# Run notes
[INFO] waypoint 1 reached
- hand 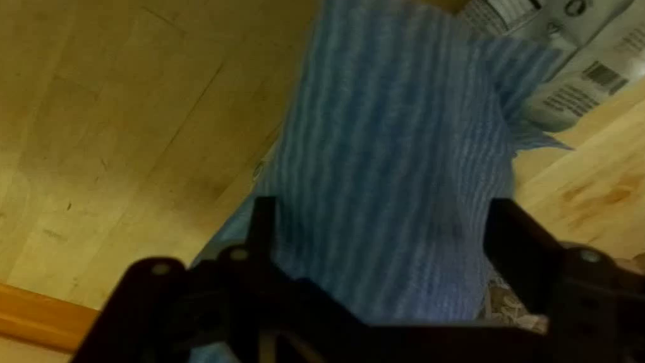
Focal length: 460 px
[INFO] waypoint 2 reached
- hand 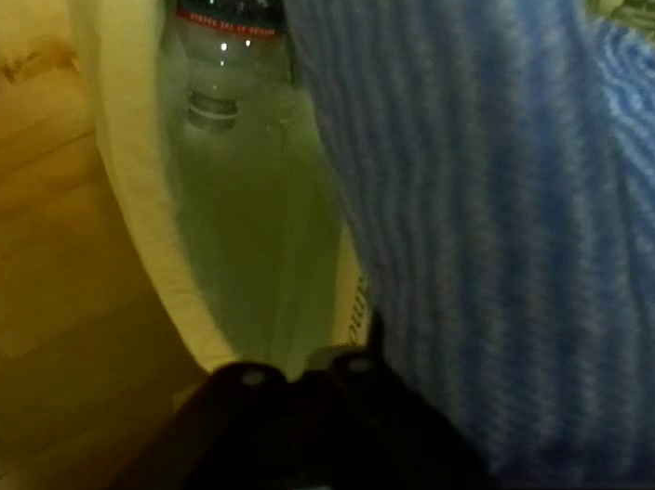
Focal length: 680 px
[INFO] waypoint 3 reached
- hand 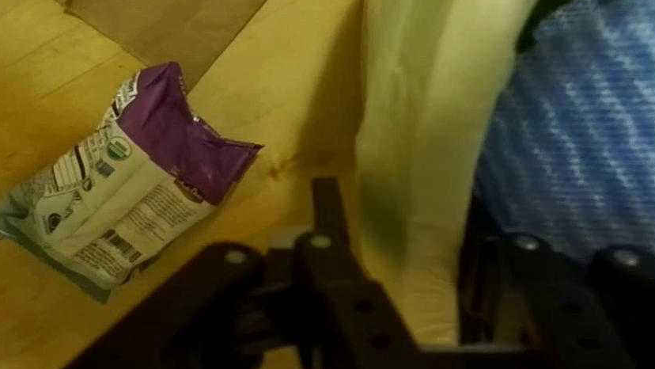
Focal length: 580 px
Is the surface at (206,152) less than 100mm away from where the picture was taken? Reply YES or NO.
NO
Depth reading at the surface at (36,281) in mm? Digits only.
362
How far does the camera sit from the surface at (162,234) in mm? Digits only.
309
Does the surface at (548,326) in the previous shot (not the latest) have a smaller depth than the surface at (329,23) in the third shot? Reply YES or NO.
YES
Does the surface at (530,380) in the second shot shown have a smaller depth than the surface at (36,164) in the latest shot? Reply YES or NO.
YES
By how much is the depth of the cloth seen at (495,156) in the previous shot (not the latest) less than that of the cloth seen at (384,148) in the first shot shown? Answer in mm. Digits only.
60
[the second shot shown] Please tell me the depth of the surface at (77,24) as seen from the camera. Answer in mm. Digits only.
198
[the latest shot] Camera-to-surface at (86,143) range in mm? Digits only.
304
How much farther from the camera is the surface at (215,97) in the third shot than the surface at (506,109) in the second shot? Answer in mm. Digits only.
232
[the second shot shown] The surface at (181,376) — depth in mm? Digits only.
539
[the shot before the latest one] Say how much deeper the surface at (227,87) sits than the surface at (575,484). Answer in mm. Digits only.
255
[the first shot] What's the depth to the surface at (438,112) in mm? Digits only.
163
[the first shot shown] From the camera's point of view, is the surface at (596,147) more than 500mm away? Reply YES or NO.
NO
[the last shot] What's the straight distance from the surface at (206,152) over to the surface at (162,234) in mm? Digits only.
50
